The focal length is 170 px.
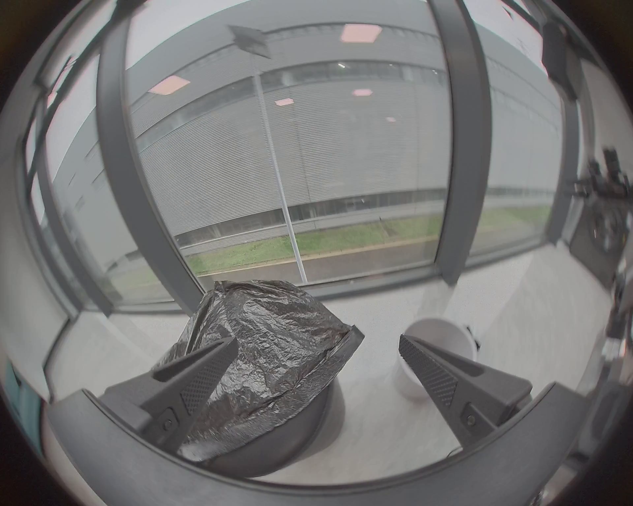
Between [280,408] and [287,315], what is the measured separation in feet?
0.43

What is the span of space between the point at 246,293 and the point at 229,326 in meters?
0.07

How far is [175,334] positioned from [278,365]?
1043 mm

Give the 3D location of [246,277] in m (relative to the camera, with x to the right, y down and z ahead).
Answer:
(-0.382, 0.129, 0.892)

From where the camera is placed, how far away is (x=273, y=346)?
0.22 m

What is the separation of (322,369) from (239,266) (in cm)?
76.7

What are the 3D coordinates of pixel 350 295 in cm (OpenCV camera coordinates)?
(17.6, 21.6, 86.6)

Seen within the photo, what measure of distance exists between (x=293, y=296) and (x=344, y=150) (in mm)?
568

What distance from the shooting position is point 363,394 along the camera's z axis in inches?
19.10

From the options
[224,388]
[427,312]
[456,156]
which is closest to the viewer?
[224,388]

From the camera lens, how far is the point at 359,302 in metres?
0.83

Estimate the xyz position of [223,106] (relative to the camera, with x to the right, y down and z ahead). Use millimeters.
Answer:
(-347, -551, 462)

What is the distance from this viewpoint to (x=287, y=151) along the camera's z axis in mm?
576

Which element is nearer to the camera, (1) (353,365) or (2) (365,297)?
(1) (353,365)

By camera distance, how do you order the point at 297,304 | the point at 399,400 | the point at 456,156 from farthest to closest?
the point at 456,156 → the point at 399,400 → the point at 297,304

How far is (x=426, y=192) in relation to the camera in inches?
26.40

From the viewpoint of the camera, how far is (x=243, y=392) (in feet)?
0.57

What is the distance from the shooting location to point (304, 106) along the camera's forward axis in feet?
1.62

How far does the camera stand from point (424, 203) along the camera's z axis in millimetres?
699

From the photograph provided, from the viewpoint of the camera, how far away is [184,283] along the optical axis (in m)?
0.79

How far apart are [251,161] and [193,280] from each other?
2.423 feet

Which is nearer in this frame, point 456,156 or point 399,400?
point 399,400

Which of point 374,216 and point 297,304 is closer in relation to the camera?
point 297,304
